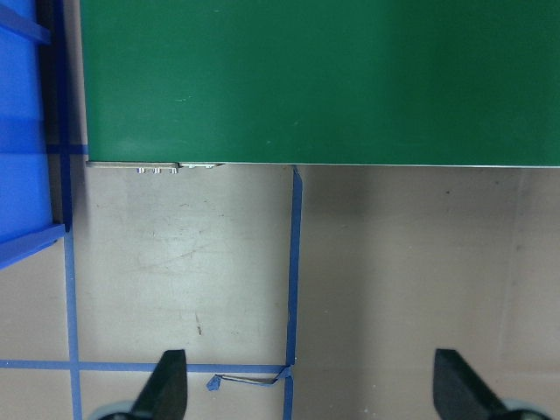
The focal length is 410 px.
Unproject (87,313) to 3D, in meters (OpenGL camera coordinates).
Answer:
(-0.213, -0.111, -0.443)

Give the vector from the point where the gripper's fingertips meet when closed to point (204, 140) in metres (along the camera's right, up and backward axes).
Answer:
(-0.079, 0.118, -0.187)

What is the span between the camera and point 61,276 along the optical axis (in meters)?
0.435

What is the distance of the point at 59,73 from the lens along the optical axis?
0.402 meters

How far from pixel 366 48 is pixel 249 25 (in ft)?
0.324

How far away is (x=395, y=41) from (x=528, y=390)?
42.3cm

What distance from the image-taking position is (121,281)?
438 mm

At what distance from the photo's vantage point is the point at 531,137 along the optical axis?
13.99 inches

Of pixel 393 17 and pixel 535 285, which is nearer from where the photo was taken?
pixel 393 17

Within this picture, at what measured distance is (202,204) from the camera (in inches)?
16.83

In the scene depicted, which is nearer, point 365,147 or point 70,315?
point 365,147

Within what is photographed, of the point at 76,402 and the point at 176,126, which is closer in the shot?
the point at 176,126

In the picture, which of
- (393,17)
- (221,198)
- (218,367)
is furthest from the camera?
(218,367)

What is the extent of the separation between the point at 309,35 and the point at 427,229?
23.6 cm

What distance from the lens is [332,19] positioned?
336 mm

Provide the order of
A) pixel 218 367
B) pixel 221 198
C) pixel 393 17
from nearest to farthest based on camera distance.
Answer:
pixel 393 17 → pixel 221 198 → pixel 218 367

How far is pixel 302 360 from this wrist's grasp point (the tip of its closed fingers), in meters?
0.317

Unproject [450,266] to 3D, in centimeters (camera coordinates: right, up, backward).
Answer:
(18.4, -6.0, -44.5)

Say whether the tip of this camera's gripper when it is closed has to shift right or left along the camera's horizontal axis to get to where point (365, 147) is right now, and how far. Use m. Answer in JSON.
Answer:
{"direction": "right", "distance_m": 0.059}

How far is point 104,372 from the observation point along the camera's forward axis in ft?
1.489

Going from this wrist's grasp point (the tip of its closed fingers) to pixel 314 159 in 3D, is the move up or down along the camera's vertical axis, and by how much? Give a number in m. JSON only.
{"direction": "up", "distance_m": 0.103}

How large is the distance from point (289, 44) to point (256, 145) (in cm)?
8.8

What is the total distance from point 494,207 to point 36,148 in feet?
1.544

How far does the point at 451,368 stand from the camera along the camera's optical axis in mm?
130

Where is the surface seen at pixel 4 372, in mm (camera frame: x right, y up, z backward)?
(-310, -180, -451)

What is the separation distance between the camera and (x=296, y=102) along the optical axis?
0.345 m

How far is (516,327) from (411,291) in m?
0.130
